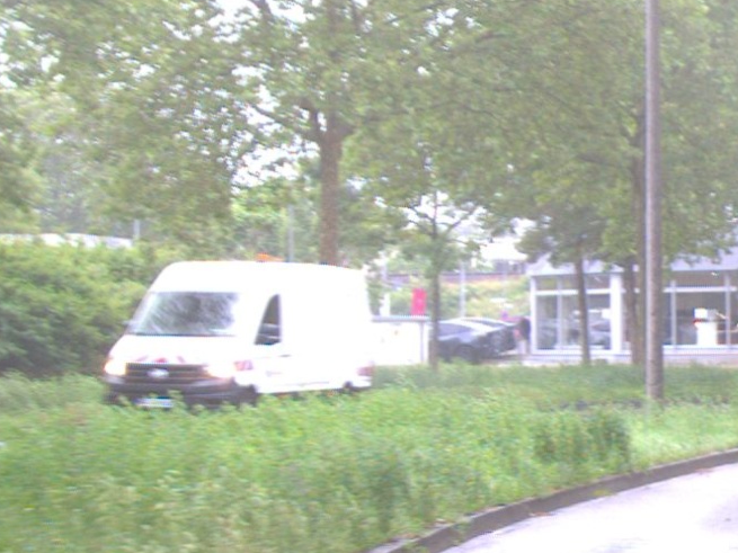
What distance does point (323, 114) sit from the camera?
65662 mm

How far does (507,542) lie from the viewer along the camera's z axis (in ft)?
88.1

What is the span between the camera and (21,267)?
7518 centimetres

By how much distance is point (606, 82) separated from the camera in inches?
2797

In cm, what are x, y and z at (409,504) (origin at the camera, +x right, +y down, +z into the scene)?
(27, 152, 2599)

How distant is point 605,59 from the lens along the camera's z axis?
234ft

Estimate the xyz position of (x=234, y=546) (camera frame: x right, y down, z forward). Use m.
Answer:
(-0.66, 1.33, 19.15)

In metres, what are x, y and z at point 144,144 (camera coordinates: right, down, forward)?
(-4.08, -2.39, 70.74)

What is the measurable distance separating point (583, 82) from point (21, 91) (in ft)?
54.8

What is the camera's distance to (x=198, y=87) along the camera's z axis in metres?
65.9

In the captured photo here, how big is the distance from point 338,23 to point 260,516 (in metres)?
51.6

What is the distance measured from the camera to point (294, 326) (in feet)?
181

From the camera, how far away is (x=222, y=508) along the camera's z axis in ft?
72.7

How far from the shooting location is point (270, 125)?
223 feet
